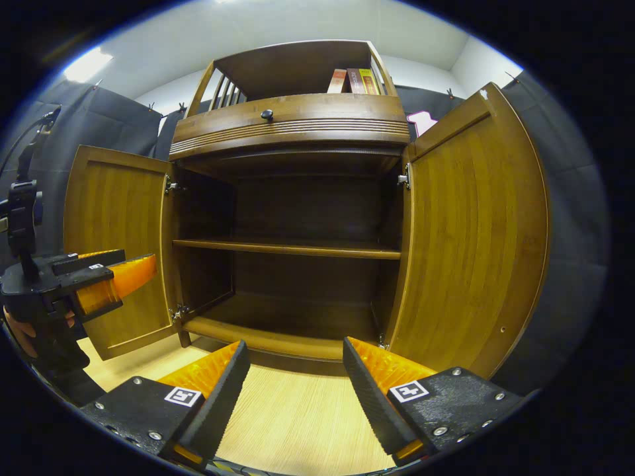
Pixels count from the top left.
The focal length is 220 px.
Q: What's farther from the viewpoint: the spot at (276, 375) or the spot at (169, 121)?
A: the spot at (169, 121)
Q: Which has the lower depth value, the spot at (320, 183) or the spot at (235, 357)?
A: the spot at (235, 357)
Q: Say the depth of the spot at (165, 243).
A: around 15.7 inches
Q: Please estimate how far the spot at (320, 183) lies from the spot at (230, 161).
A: around 12.6 inches
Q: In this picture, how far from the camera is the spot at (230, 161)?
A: around 15.9 inches
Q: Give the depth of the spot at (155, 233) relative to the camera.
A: around 14.8 inches
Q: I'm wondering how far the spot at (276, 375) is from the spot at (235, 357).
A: around 16.8 inches
